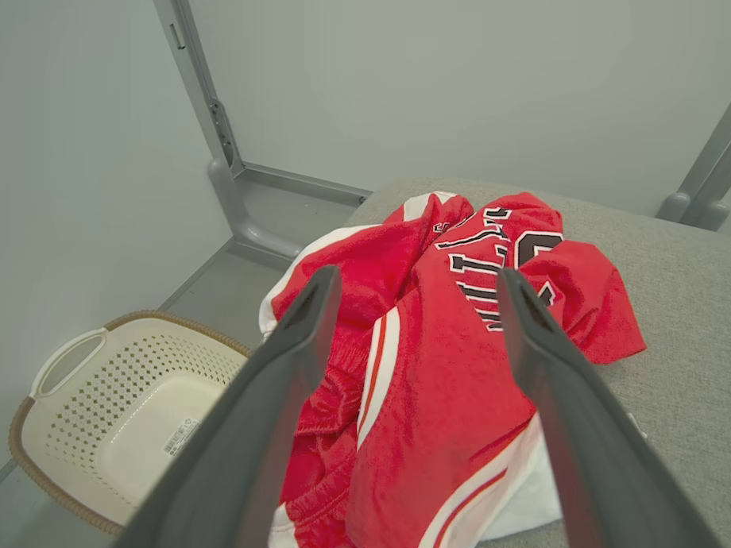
Q1. Tell me which of the basket @ (56, 359) and the surface at (705, 248) sits nearer to the lens. Reply in plain English.
A1. The surface at (705, 248).

Q2. Find the distance between the surface at (502, 235) and the camera. Reply in plain English.
A2. Looks like 28.3 cm.

Q3. Length of the straight line joining the surface at (502, 235) and the basket @ (56, 359)? Reply in plain English.
A3. That's roughly 61.4 cm.

